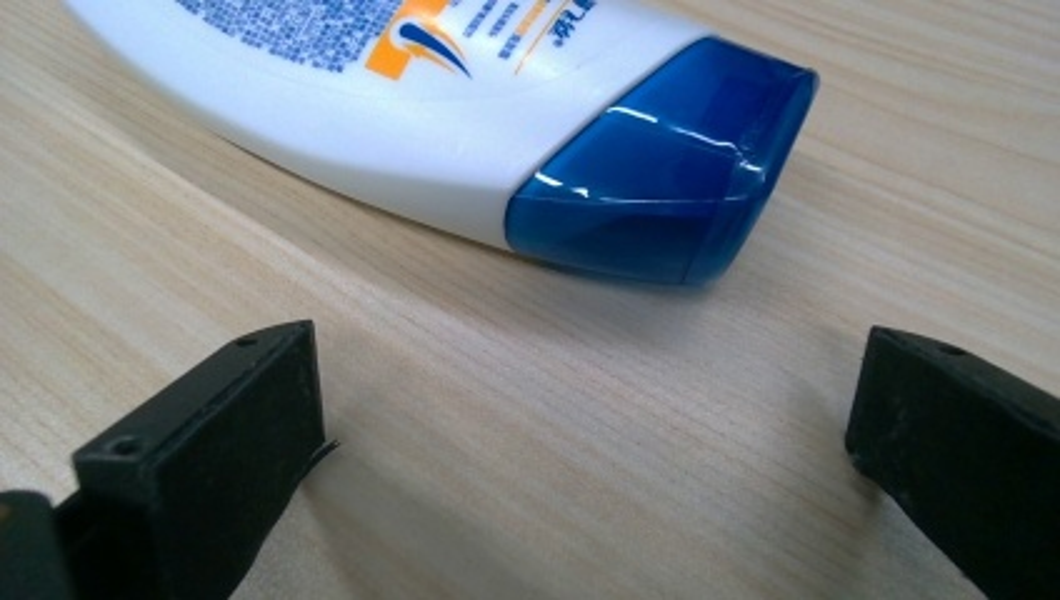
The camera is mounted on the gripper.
**Question:** How wide is the blue cap at pixel [638, 206], so I know how far to open the claw in centimetres? Number only.
**Answer:** 3

**Question:** Give me the longest visible dimension of the blue cap at pixel [638, 206]. I need it in centimetres. Number only.
**Answer:** 4

**Question:** Depth reading at the bottle at pixel [563, 128] in centimetres? Number only.
**Answer:** 9

